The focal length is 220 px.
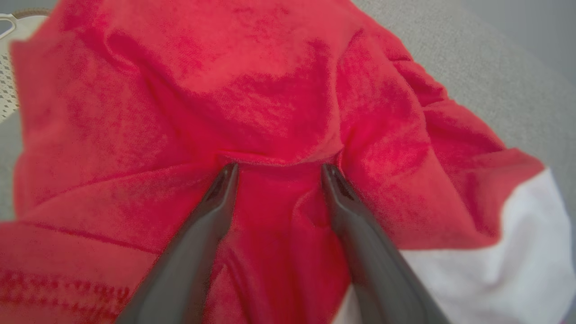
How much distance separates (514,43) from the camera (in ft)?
0.616

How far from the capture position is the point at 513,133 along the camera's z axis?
13.6 centimetres

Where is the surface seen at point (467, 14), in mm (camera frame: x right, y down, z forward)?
(171, -134, 196)

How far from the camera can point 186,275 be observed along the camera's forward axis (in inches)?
2.29

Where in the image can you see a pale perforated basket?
[5, 95]

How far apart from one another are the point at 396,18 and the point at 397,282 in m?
0.195

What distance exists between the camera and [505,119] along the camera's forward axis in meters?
0.141

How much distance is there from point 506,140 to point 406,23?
113mm

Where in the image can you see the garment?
[270, 90]

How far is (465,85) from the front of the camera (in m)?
0.149

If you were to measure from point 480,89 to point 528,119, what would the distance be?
0.040 meters

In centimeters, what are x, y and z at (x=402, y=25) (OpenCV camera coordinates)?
(9.2, -10.3, 17.0)

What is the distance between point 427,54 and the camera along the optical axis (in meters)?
0.158

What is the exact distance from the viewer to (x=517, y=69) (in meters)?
0.169

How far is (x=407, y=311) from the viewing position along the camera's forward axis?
51mm
